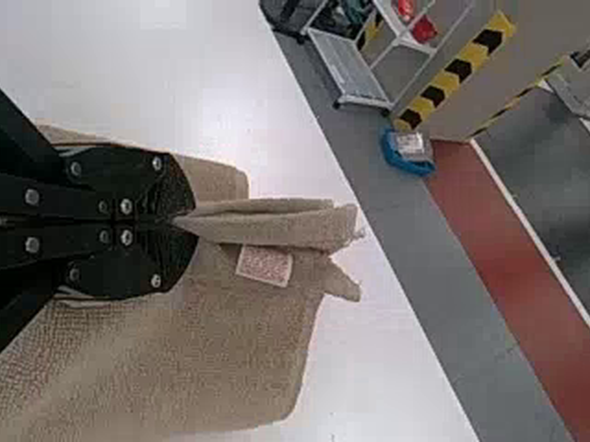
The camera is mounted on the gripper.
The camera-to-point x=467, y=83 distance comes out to 2.10 metres.
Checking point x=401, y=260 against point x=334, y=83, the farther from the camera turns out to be point x=334, y=83.
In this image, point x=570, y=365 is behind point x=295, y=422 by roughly 1.65 metres.
